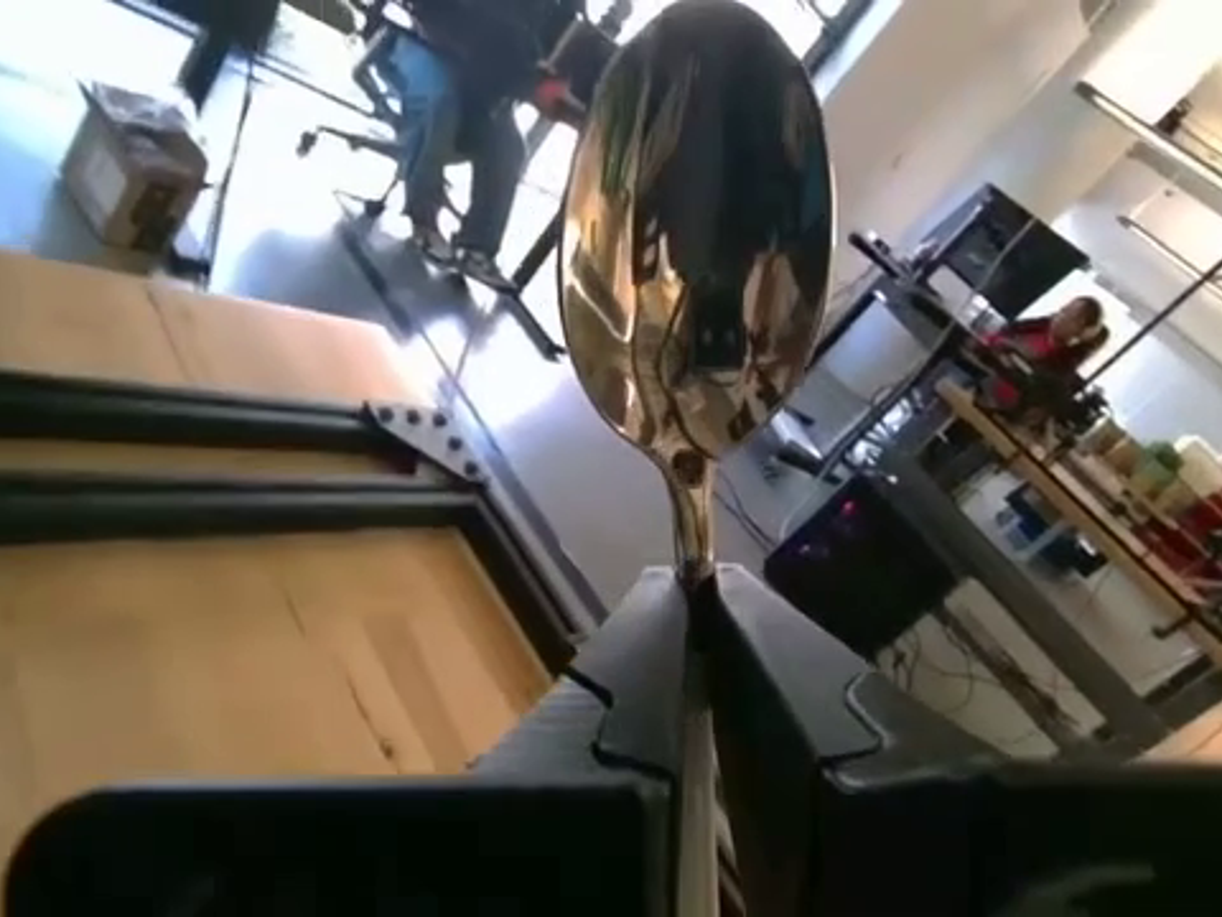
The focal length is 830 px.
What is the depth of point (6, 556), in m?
0.292
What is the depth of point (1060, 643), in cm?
273.0
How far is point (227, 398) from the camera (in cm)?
39.9
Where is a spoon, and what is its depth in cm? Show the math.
Pixel: (698, 187)
Opposite edges: (562, 282), (823, 307)
Size in the image = sqrt((823 - 562)^2 + (307 - 282)^2) = 262 px
Physical size ≈ 3.4 cm
Distance = focal length * physical size / size in the image = 830 * 3.4 / 262 = 10.8 cm
